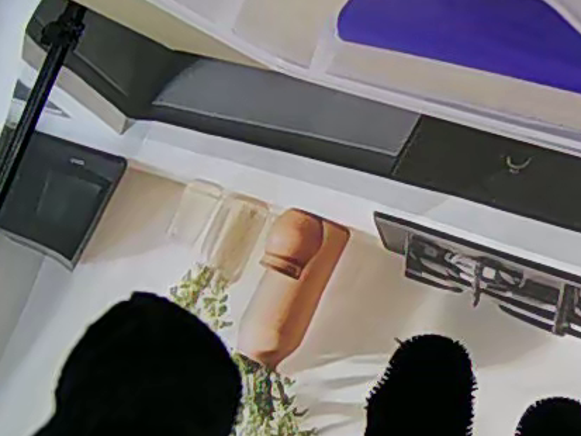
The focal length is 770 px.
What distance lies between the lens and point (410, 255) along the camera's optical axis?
0.679m

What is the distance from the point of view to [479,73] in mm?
292

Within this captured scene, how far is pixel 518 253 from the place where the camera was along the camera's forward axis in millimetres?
585

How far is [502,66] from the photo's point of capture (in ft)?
0.932

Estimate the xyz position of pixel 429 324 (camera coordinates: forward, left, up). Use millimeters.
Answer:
(636, -118, -88)

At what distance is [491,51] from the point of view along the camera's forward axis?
0.949ft

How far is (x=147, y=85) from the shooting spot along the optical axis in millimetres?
1010

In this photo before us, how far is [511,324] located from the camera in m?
0.584

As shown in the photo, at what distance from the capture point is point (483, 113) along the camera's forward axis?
0.950 ft

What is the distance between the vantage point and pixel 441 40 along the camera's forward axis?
1.009 ft
